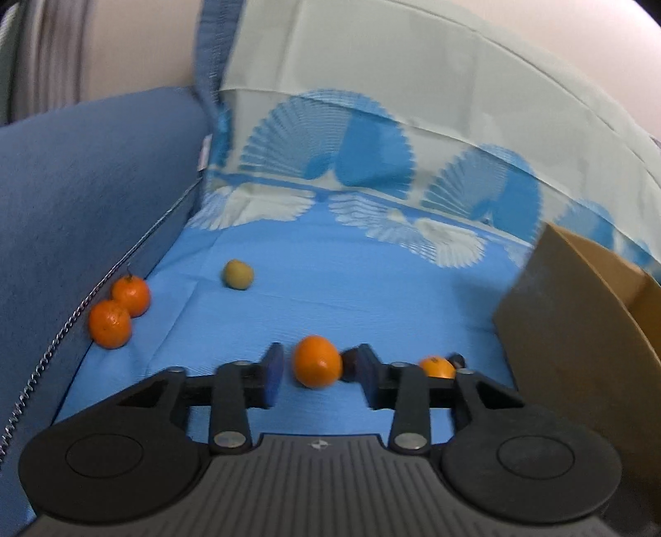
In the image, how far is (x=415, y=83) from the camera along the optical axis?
40.9cm

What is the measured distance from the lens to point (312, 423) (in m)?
0.196

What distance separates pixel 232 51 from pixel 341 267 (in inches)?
15.47

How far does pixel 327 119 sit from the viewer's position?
1.410 feet

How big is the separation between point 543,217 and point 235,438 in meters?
0.668

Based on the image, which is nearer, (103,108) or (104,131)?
(104,131)

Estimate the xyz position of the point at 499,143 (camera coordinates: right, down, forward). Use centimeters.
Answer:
(31.5, -23.6, 44.5)

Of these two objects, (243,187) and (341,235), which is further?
(243,187)

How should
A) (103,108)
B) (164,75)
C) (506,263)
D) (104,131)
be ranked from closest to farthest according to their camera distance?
(104,131), (103,108), (506,263), (164,75)

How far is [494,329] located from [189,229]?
40.1 centimetres

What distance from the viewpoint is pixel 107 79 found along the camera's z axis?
1.735 feet

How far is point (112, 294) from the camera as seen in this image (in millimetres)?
226

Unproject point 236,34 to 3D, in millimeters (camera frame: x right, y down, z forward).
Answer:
(-143, -401, 377)

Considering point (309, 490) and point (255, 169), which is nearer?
point (309, 490)

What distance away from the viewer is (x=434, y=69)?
0.397 meters

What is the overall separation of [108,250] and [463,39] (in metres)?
0.595

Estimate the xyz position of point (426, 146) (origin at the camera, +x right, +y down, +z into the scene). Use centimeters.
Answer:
(16.9, -21.2, 45.0)

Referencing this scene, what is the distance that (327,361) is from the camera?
0.694 ft

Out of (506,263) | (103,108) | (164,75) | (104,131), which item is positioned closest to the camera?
(104,131)

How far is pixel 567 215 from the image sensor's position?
1.634 ft

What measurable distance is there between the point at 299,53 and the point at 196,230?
0.310 meters

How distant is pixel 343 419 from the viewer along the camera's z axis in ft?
0.667

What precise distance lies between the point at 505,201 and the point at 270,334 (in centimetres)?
49.0
